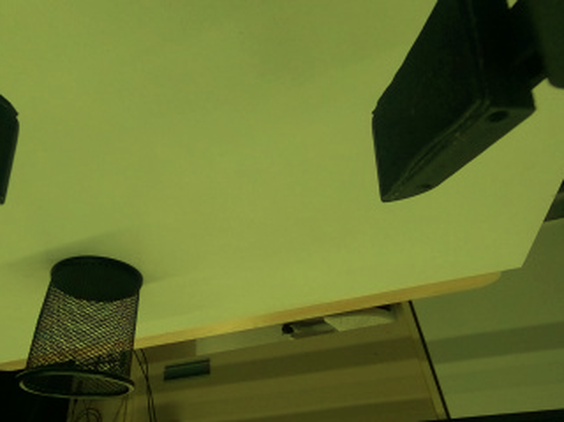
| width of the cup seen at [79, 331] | 77 millimetres |
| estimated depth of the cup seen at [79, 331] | 296 millimetres |
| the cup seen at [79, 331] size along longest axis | 126 millimetres |
